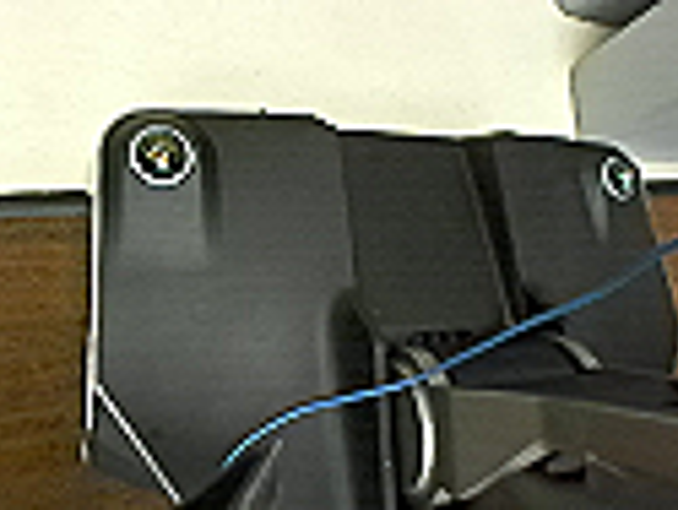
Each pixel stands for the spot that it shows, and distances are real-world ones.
how far point (x=539, y=214) from point (x=301, y=208)
No need to be exact. Tell me briefly.
Best guess: 11 in.

Guess how far point (x=230, y=311) is from the lens. No need to be exact. Tell me briefly.
Depth: 17 in.

Let me check the distance from point (x=208, y=138) to point (x=604, y=67). No need to be exact. Answer in a sentence.
They're about 31 in apart.

